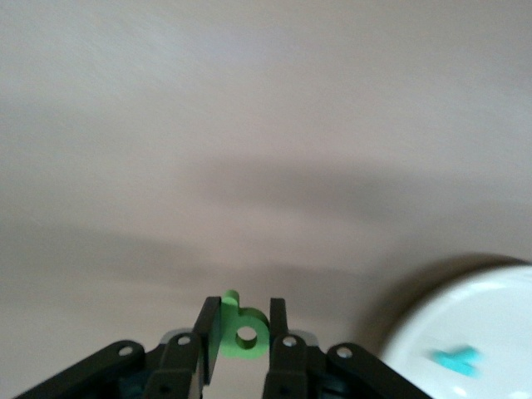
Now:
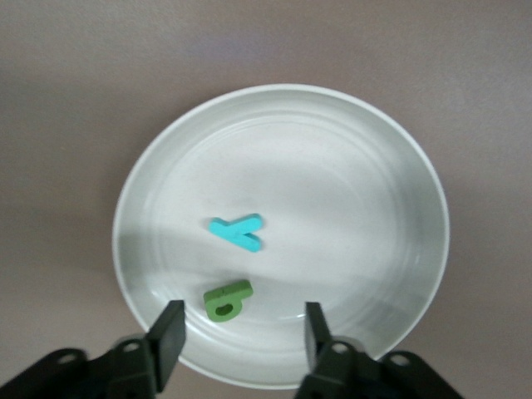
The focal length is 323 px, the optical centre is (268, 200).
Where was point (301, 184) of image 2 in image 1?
[500, 319]
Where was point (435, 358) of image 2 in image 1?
out of view
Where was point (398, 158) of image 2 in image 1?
out of view
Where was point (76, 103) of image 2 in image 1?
[331, 274]
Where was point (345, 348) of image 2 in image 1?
on the gripper
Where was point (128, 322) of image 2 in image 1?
out of view
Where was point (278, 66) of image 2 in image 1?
[487, 237]
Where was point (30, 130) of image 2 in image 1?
[293, 295]
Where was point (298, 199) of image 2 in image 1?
[497, 329]
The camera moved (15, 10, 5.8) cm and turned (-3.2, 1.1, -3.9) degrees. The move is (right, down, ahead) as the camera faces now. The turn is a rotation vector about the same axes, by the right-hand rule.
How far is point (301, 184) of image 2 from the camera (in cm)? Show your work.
Match in image 1: (500, 319)
Lens distortion: small
Without the rotation = (500, 319) rotated by (3.2, -1.1, 3.9) degrees = (479, 312)
Parallax in x = 479 - 301 = 178 px
Pixels from centre = 479 - 268 = 211 px
Depth = (focal length × move right - pixels from centre × move ahead) / parallax = (323 × 15 - 211 × 5.8) / 178 = (4845 - 1223.8) / 178 = 3621.2 / 178 = 20.3 cm
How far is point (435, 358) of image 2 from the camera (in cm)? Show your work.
Match in image 1: out of view, so can't triangulate
Estimated depth ≈ 25.0 cm
